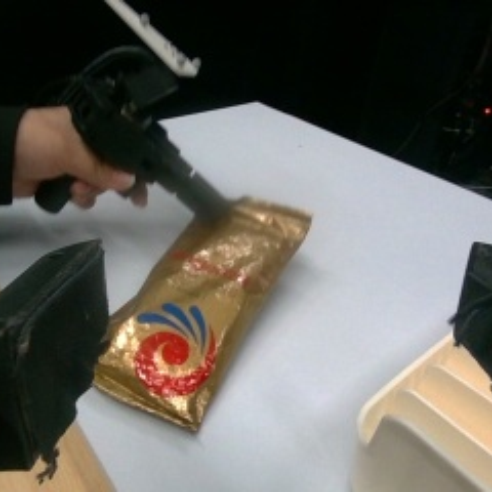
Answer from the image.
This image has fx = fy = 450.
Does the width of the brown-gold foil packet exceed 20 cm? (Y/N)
N.
